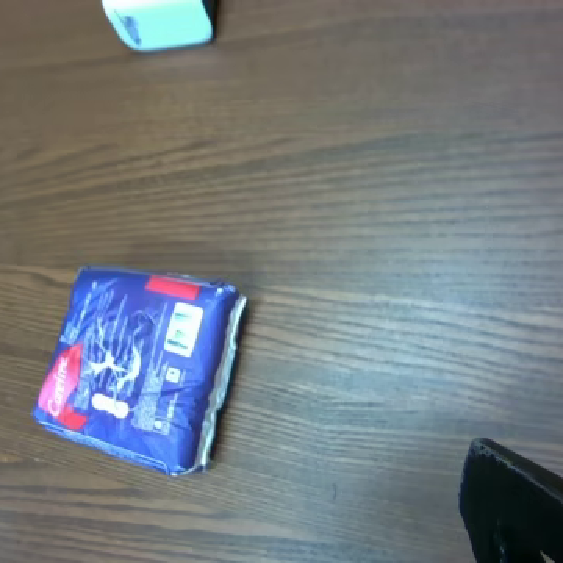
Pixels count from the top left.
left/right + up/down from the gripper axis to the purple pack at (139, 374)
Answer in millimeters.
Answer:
Left: 49 millimeters, down: 124 millimeters.
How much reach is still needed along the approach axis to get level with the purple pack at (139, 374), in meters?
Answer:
0.205 meters.
